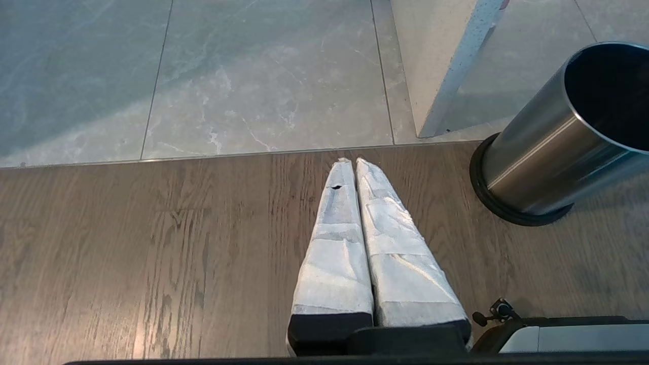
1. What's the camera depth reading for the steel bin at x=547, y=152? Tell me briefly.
It's about 0.532 m away.
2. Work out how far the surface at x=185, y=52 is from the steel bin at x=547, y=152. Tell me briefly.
0.910 m or so.
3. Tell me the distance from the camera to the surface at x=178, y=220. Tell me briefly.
0.724 m.
